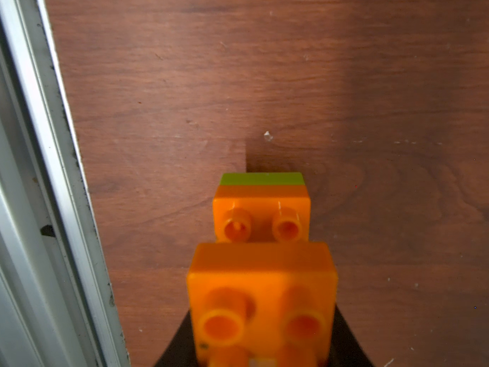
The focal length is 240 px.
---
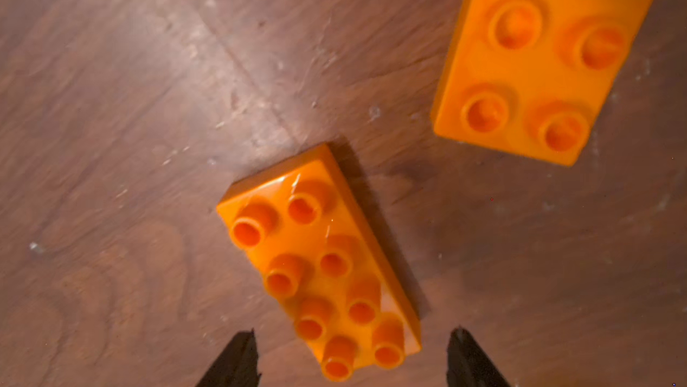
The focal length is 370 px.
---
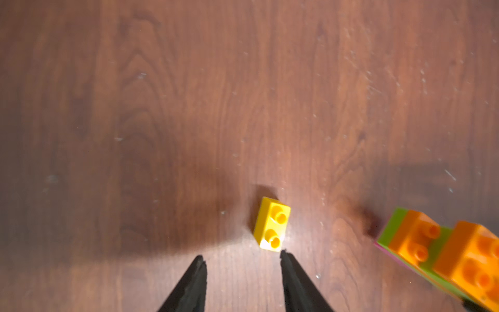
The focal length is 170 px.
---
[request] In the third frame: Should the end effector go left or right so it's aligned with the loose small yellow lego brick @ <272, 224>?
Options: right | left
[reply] right
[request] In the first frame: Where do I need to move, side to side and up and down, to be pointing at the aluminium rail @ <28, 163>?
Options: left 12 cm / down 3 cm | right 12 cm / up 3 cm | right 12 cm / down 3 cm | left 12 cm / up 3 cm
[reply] left 12 cm / up 3 cm
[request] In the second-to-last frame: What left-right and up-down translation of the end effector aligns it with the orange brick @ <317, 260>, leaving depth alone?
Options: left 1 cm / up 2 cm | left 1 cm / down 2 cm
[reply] left 1 cm / up 2 cm
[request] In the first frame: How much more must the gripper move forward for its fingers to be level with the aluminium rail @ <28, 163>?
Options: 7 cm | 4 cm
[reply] 4 cm
